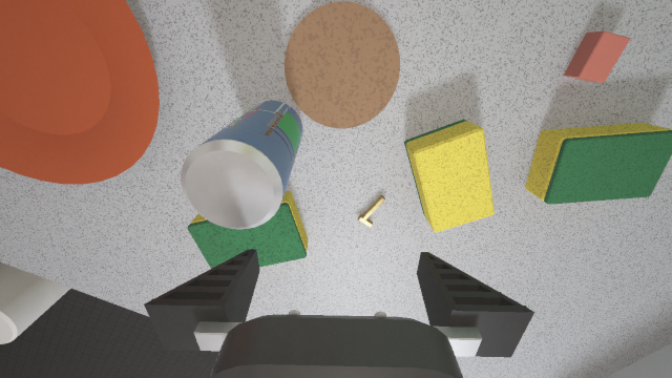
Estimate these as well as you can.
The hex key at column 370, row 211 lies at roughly 29.5 cm from the camera.
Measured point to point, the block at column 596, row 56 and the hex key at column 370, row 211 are 23.5 cm apart.
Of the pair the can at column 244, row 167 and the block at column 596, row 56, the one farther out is the block.
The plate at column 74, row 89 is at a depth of 23.5 cm.
